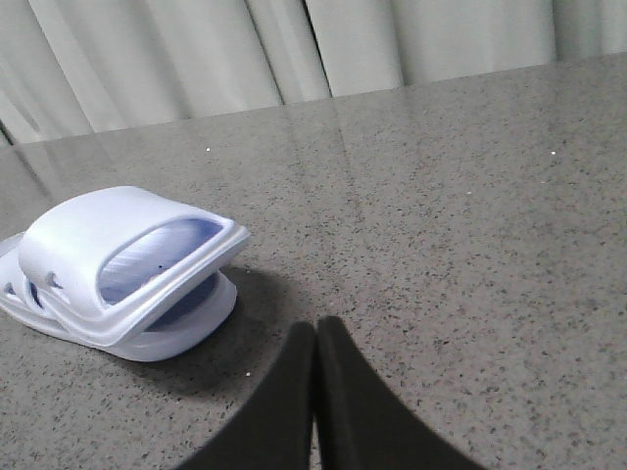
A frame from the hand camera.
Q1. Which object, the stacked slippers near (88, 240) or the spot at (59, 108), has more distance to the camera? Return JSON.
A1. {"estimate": "spot at (59, 108)"}

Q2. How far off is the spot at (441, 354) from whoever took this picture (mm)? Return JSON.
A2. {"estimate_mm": 243}

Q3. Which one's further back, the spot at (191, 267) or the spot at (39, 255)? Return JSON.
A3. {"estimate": "spot at (39, 255)"}

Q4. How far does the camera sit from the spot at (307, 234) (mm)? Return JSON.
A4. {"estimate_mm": 373}

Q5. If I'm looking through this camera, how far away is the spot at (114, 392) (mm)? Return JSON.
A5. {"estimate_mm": 287}

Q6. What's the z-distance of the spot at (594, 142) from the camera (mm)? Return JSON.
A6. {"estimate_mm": 367}

